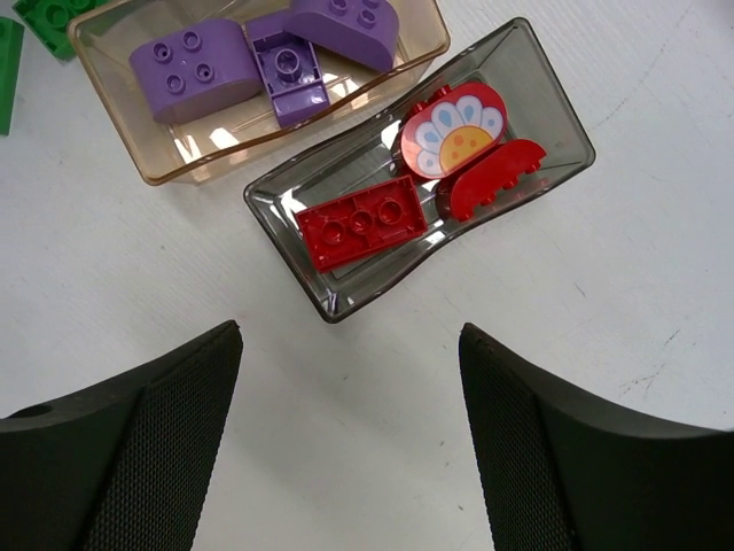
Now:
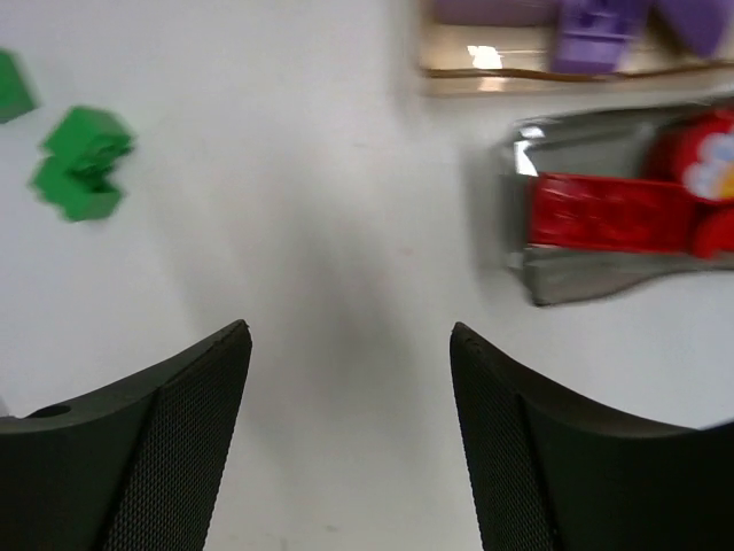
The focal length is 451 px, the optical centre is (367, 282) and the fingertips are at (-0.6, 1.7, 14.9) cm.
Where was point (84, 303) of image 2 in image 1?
out of view
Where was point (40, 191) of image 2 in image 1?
out of view
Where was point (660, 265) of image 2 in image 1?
[437, 239]
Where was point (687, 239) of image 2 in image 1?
[446, 210]
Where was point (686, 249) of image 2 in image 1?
[450, 218]
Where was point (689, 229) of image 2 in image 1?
[445, 201]
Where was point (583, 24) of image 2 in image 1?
[287, 82]
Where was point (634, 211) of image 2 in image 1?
[386, 210]
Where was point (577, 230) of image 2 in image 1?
[349, 244]
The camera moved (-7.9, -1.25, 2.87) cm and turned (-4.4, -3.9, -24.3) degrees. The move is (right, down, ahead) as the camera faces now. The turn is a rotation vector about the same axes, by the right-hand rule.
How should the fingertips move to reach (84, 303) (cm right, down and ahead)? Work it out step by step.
In image 1: out of view, so can't triangulate
Depth ≈ 29.0 cm
Right of the camera ≈ -18.4 cm
Down from the camera ≈ 1.4 cm
Offset = (right, down, depth) − fingertips = (-18.4, 1.4, 29.0) − (-0.6, 1.7, 14.9) = (-17.8, -0.3, 14.1) cm
Would the fingertips close on that exact spot? no
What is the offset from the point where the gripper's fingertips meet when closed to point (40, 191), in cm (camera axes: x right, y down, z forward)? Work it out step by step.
In image 1: out of view, so can't triangulate
Depth ≈ 24.4 cm
Right of the camera ≈ -18.0 cm
Down from the camera ≈ -5.0 cm
Offset = (right, down, depth) − fingertips = (-18.0, -5.0, 24.4) − (-0.6, 1.7, 14.9) = (-17.4, -6.7, 9.5) cm
Would the fingertips close on that exact spot? no
